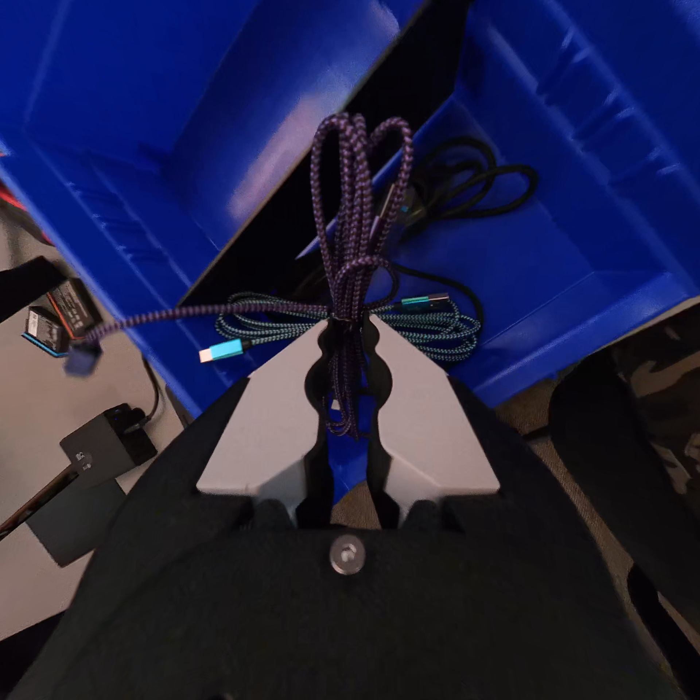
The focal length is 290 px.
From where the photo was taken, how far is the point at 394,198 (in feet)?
0.369

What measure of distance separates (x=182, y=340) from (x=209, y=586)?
14.2cm

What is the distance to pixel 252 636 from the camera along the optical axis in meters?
0.041

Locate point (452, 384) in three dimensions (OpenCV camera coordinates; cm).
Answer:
(3.2, 1.1, 9.2)

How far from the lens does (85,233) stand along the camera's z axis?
0.157 metres

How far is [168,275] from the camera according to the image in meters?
0.182

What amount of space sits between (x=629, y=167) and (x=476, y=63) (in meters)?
0.083

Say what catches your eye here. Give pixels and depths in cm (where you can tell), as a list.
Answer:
- black divider (284, 212): 14.9 cm
- teal cable (416, 331)
- blue bin (568, 284): 17.3 cm
- black cable (477, 189)
- bundled purple braided cable (341, 227)

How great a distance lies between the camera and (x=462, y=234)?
0.183 metres

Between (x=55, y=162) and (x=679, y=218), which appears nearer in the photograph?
(x=679, y=218)

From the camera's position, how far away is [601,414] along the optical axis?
1.042 feet

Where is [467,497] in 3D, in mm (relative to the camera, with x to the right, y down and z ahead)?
(25, 31, 62)

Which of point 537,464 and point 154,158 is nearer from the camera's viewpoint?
point 537,464

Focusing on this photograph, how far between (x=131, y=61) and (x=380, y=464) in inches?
10.06

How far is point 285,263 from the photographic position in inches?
8.12

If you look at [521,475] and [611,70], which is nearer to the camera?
[521,475]

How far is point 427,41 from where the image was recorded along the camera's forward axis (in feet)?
0.383

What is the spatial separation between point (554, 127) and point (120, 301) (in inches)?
8.47
